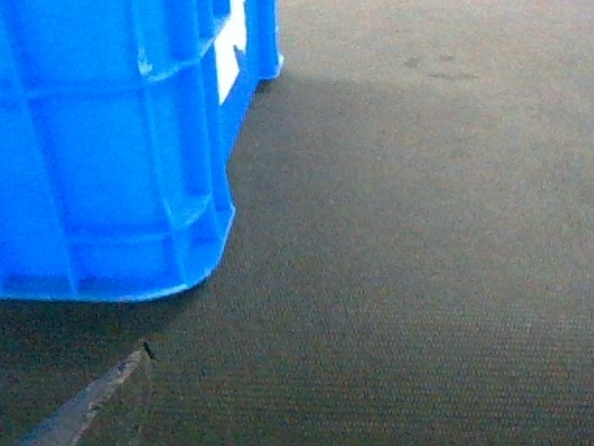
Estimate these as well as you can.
depth separation the spot at pixel [126, 414] to the spot at pixel [470, 421]:
13.4 cm
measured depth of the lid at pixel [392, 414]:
no lid in this image
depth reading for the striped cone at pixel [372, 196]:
not in view
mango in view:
no
box (x, y):
[14, 70]
